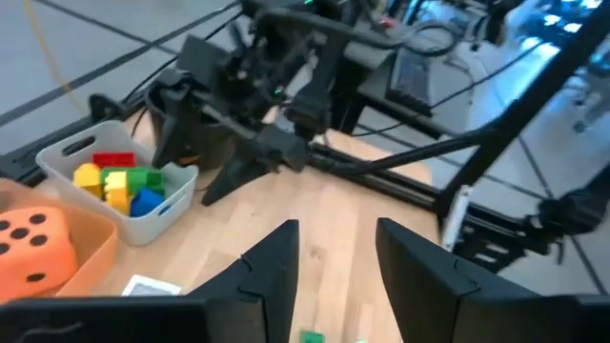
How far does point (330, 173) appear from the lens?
2.347ft

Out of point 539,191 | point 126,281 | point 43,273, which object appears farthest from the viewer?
point 539,191

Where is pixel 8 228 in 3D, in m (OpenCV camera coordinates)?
(-0.347, 0.062, 0.355)

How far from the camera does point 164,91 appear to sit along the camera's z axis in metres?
0.313

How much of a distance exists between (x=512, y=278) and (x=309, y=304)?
188.5cm

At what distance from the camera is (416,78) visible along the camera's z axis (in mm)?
1024

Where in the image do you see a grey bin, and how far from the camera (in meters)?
[113, 181], 0.422 meters

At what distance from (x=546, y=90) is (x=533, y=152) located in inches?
124.41

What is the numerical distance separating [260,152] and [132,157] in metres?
0.368

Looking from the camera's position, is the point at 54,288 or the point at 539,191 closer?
the point at 54,288

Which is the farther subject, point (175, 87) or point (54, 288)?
point (54, 288)

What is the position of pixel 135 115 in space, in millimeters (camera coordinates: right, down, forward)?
(-371, -127, 663)

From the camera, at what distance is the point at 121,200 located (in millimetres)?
432

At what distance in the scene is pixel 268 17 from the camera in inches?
9.93

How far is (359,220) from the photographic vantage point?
63.9cm

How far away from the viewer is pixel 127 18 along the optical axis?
275.5 centimetres

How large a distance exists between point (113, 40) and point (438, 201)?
2797 mm

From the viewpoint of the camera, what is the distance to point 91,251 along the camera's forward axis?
0.428 meters
